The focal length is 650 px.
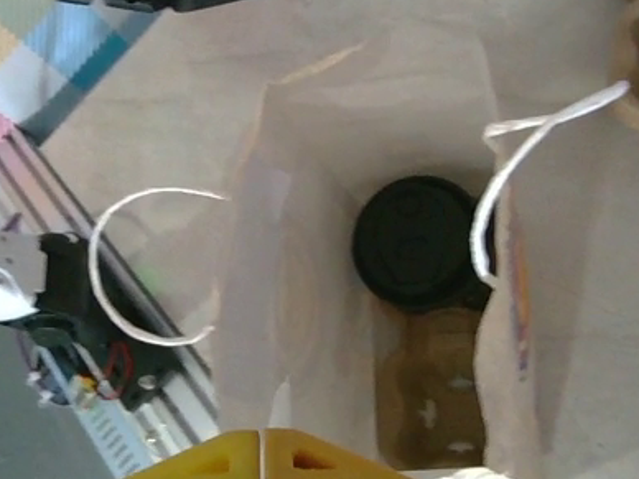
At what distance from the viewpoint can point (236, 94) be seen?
2.264ft

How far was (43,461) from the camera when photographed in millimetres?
624

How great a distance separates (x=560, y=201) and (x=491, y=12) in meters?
0.200

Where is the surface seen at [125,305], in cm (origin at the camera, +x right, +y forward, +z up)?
(-19.3, 63.1, -6.6)

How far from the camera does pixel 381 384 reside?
497 mm

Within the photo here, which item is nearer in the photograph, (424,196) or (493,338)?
(493,338)

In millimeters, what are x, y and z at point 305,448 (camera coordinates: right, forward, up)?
(-2, 84, -27)

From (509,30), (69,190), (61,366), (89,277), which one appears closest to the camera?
(89,277)

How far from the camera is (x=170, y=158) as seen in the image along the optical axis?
692 millimetres

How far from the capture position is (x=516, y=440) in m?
0.291

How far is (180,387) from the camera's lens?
60.2 cm

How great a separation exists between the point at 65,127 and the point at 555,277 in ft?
1.884

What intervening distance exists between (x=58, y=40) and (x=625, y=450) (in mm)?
718

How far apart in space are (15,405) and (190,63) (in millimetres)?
422

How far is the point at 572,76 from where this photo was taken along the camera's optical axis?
0.575m

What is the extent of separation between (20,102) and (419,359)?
0.593 m

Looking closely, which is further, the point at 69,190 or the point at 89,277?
the point at 69,190

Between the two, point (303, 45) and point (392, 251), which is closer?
point (392, 251)

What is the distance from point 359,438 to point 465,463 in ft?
0.275

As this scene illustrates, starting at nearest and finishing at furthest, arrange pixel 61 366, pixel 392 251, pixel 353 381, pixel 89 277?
1. pixel 392 251
2. pixel 353 381
3. pixel 89 277
4. pixel 61 366

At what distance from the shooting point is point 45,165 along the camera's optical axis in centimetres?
75.2

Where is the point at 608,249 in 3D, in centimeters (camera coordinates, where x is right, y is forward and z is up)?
(22.0, 52.1, -0.7)

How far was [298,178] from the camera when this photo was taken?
39.3cm
